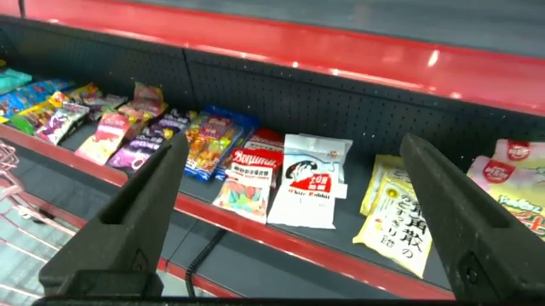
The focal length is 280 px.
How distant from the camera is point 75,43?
91.5 cm

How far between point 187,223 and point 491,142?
3.075ft

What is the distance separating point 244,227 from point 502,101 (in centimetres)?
49.2

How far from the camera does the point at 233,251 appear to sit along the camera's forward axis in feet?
3.159

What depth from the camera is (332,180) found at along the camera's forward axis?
23.97 inches

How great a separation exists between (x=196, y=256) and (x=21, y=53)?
1.038 m

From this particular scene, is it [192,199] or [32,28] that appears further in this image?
[32,28]

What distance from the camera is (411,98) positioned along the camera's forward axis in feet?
1.928

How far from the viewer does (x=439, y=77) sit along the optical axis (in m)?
0.241

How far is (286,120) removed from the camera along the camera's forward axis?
0.762m

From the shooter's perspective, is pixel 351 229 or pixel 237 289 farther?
pixel 237 289

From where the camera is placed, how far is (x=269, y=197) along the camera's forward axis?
2.046 ft

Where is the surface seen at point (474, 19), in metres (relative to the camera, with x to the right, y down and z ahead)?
(0.204, -0.135, 0.279)

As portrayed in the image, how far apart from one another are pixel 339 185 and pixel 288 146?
0.152 metres

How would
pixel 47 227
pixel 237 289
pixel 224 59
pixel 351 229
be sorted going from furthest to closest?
pixel 47 227 > pixel 237 289 > pixel 224 59 > pixel 351 229

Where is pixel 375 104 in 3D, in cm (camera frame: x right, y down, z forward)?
(23.5, -11.2, 63.0)

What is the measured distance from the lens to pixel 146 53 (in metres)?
0.810

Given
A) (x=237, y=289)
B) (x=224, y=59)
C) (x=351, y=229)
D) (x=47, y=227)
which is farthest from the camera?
(x=47, y=227)

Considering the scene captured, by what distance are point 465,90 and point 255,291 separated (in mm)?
835

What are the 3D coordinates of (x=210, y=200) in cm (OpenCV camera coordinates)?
(-13.9, 10.6, 63.6)

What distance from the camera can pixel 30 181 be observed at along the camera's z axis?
1205 mm

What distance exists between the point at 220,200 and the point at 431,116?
0.496m

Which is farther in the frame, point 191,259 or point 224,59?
point 191,259
